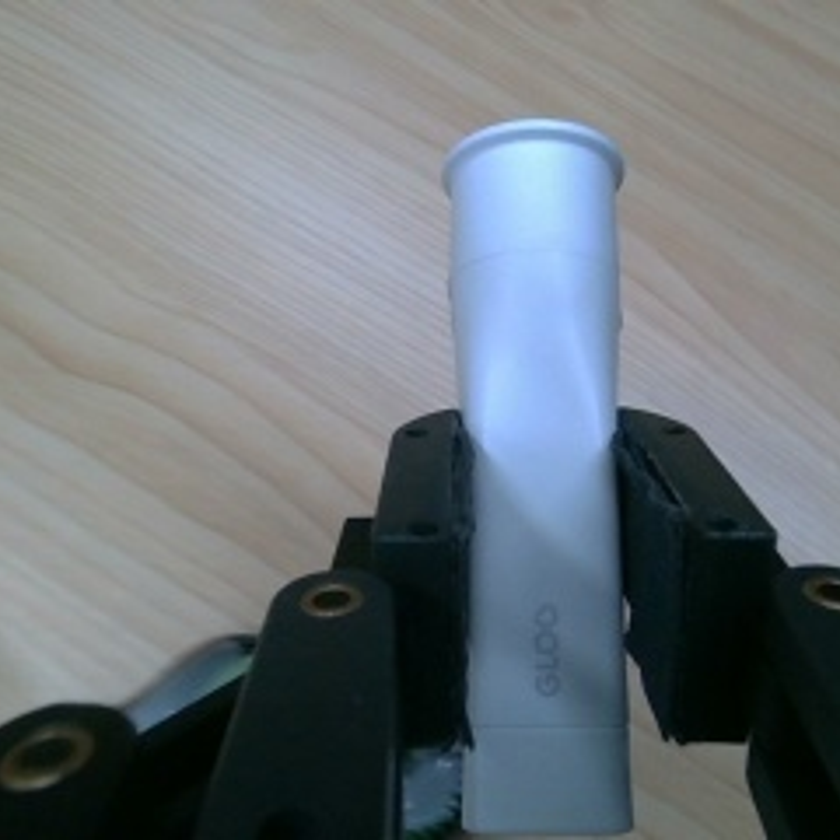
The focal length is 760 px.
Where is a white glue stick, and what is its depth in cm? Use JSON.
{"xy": [537, 439], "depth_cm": 8.5}
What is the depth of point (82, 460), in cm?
19.1
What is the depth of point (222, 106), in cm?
23.3
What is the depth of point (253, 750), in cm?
5.1
